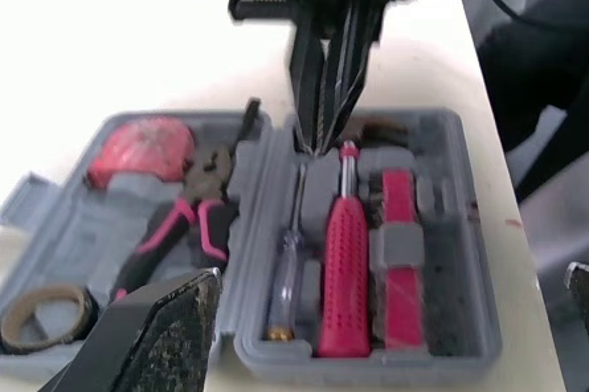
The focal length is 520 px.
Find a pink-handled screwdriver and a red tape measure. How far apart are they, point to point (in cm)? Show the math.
Pink-handled screwdriver: at (344, 262), depth ≈ 25.7 cm
Red tape measure: at (139, 150), depth ≈ 33.7 cm
Gap in the image plane ≈ 15.1 cm
Depth gap = 33.7 - 25.7 = 8.0 cm
Total distance = √(gap in the image plane² + depth gap²) = √(15.1² + 8.0²) = 17.1 cm
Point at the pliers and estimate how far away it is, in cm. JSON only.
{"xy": [183, 224], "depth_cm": 28.4}
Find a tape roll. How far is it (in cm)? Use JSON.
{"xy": [40, 315], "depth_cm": 25.1}
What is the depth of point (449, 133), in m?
0.33
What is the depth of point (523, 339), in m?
0.24
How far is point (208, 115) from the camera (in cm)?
35.4
